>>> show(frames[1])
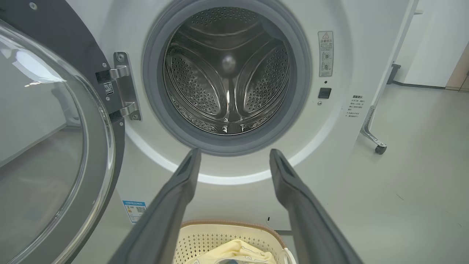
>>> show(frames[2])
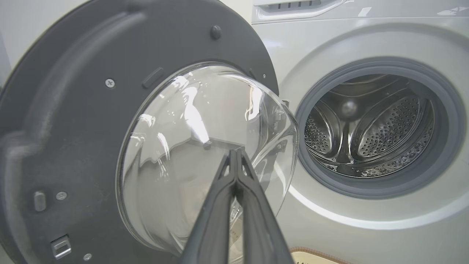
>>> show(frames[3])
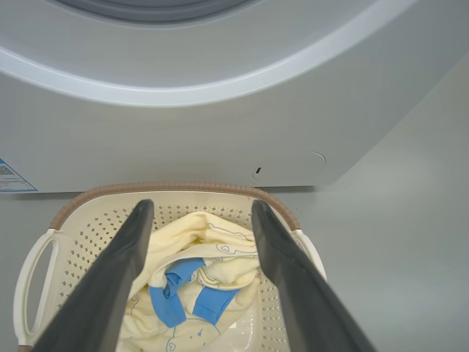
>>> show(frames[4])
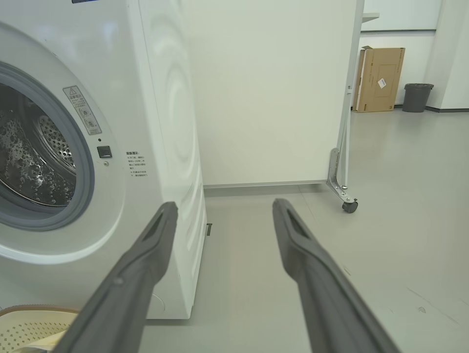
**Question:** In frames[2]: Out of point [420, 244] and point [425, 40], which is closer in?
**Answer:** Point [425, 40]

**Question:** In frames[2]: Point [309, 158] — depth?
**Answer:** 46.5 cm

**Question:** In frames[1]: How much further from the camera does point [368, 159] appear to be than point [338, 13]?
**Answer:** 66.5 cm

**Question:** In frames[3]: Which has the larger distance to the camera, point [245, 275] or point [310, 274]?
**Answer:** Point [245, 275]

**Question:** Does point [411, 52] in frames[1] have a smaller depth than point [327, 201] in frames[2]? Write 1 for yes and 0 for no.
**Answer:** 0

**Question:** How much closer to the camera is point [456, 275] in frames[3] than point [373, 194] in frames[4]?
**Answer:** 65.9 cm

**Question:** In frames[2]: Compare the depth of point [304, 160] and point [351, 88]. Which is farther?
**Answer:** Point [351, 88]

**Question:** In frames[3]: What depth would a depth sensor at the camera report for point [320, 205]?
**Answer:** 49.2 cm

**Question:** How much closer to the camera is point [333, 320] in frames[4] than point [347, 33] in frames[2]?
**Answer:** 28.1 cm

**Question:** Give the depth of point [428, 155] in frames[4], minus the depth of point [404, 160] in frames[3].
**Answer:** 92.2 cm

